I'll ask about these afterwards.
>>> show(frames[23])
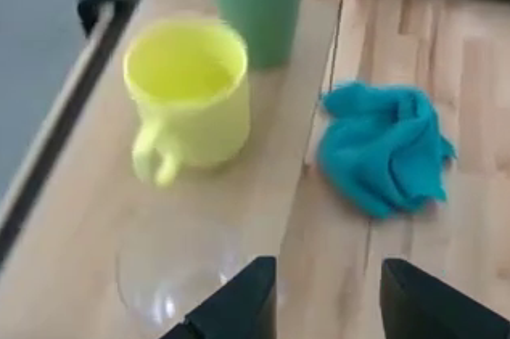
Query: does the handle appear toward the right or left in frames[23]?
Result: left
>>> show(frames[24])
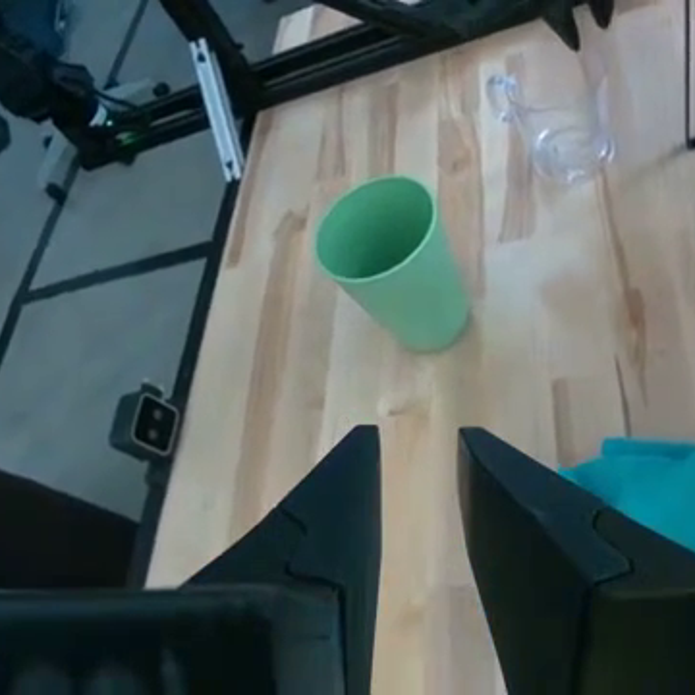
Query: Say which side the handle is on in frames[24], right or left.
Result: right
